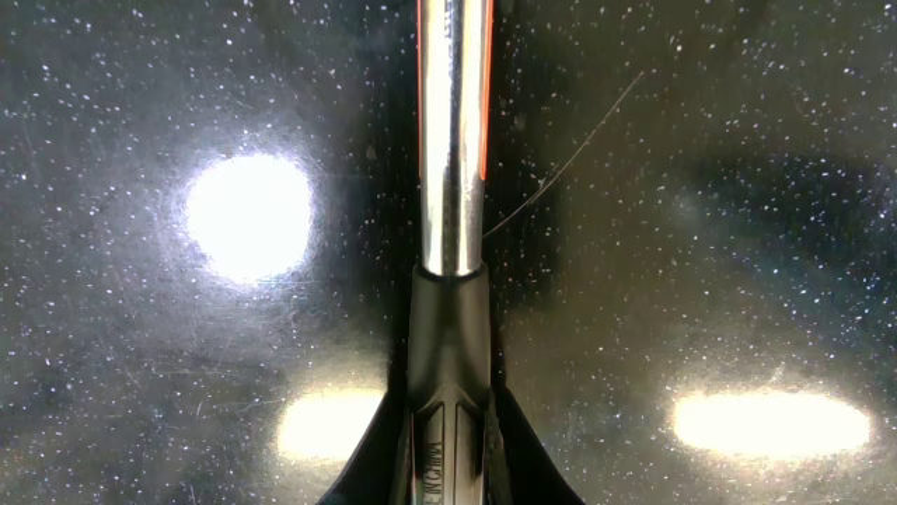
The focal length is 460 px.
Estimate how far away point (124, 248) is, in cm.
8.2
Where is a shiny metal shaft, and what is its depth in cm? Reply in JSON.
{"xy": [453, 20], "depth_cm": 6.4}
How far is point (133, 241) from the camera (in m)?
0.08
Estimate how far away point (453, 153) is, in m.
0.07
